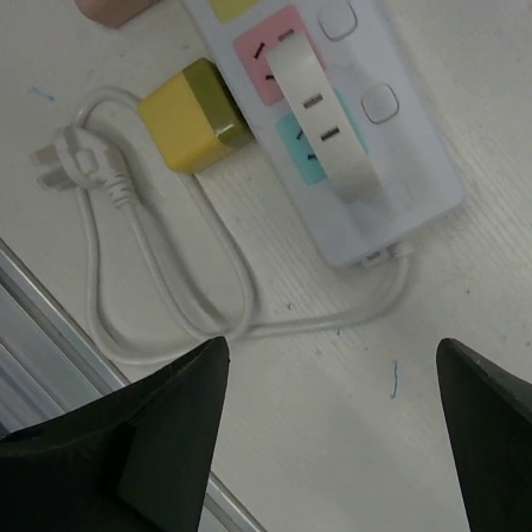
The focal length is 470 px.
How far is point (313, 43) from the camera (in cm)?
21.6
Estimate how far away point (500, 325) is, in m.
0.265
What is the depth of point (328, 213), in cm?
23.3
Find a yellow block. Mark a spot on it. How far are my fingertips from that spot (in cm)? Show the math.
Where the fingertips would meet: pixel (332, 348), depth ~ 14.9 cm
Yellow block: pixel (191, 113), depth ~ 22.9 cm
Forward = object depth - fingertip depth = 22.9 - 14.9 = 8.0 cm
Right of the fingertips ~ -7.0 cm
Down from the fingertips ~ -10.6 cm
Distance = sqrt(forward**2 + right**2 + down**2) = sqrt(8.0**2 + (-7.0)**2 + (-10.6)**2) = 15.0 cm
